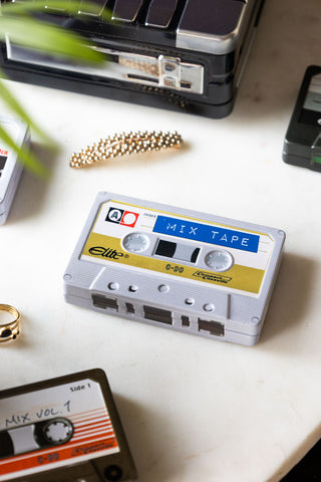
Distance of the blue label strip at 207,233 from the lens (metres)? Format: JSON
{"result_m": 0.560}
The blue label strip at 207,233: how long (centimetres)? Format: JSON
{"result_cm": 5.4}
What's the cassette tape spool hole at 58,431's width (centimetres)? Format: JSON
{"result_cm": 1.4}
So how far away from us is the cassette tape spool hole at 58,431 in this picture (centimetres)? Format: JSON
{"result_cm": 50.3}
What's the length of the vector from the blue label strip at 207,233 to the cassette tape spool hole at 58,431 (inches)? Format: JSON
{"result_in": 5.1}
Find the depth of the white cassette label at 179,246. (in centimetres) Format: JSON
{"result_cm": 55.6}
